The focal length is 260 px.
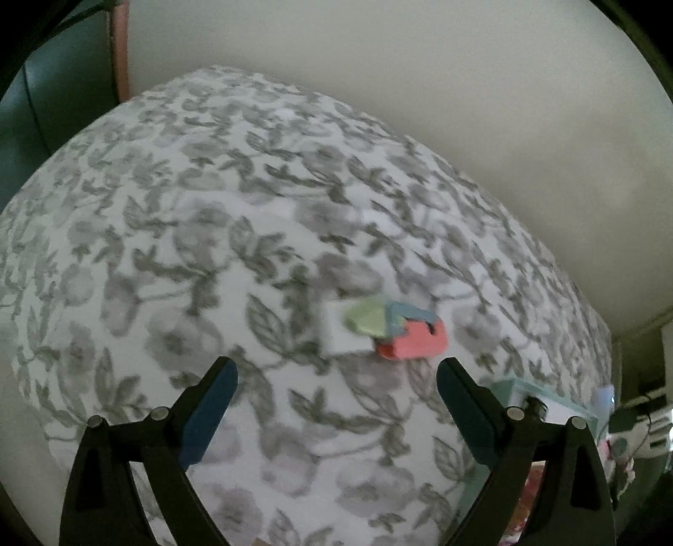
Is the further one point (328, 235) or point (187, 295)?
point (328, 235)

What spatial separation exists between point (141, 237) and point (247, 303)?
0.146 meters

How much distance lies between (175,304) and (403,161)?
0.364 metres

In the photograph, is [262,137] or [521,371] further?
[262,137]

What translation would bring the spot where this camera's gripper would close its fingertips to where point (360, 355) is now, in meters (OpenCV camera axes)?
(0.022, 0.023, 0.089)

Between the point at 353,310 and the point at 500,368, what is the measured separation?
0.651 ft

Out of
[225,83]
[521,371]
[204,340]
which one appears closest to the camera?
[204,340]

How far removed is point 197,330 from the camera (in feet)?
0.636

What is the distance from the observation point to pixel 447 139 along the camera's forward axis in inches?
15.55

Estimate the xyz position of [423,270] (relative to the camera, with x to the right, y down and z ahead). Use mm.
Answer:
(94, -20, 266)

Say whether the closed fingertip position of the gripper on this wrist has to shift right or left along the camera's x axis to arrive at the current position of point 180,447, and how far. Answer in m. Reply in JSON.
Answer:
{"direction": "left", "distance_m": 0.047}

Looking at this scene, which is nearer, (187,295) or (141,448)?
(141,448)

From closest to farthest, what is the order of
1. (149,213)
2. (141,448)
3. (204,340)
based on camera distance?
(141,448) → (204,340) → (149,213)

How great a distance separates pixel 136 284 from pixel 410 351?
25.7 cm

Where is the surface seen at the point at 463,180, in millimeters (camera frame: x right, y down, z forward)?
(223, -189, 384)

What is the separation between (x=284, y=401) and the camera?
0.188m

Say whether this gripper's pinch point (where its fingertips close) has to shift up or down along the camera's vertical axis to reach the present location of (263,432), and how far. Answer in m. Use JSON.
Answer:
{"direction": "down", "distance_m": 0.077}

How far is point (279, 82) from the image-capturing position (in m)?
0.418

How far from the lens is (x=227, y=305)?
0.210 metres

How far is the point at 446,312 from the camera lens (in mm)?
259

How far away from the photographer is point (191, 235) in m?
0.227

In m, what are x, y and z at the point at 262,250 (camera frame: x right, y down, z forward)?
(-0.070, -0.037, 0.238)

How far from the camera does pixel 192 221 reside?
233mm

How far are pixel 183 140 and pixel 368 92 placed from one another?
0.351m

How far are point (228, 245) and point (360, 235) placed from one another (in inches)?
5.37

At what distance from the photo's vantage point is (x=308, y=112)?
371mm

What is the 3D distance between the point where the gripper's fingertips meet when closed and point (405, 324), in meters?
0.097
